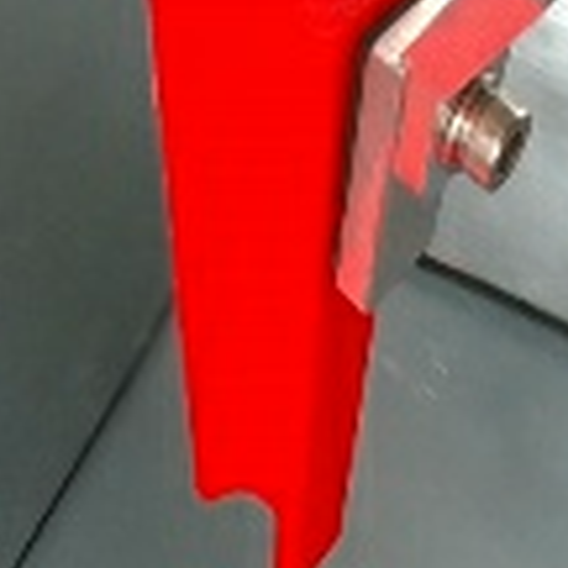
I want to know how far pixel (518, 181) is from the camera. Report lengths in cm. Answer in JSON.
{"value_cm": 42.1}
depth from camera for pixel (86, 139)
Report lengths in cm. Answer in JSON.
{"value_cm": 38.7}
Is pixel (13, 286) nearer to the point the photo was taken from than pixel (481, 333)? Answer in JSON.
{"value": true}
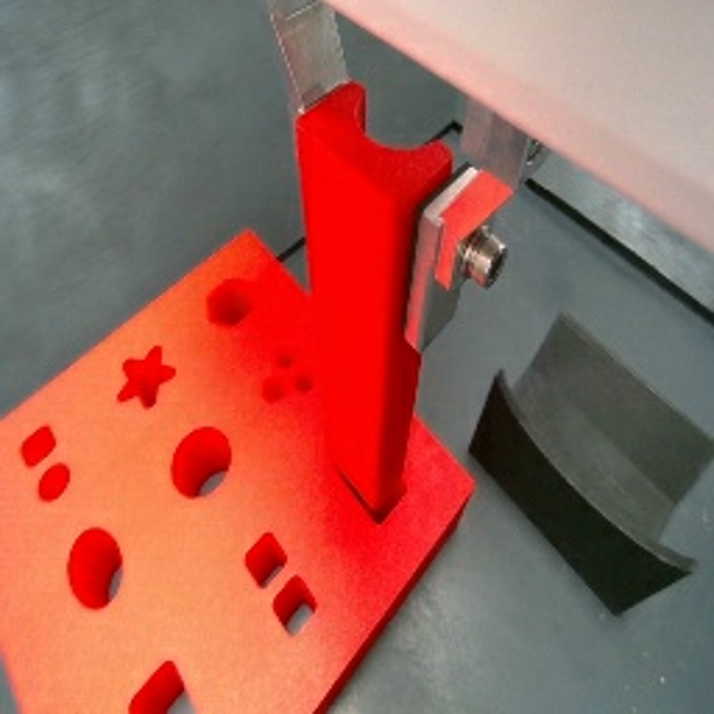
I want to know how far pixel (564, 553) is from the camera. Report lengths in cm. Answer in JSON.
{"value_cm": 28.4}
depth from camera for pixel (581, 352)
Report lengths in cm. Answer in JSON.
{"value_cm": 32.4}
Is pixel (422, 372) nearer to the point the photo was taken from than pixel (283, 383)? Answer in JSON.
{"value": false}
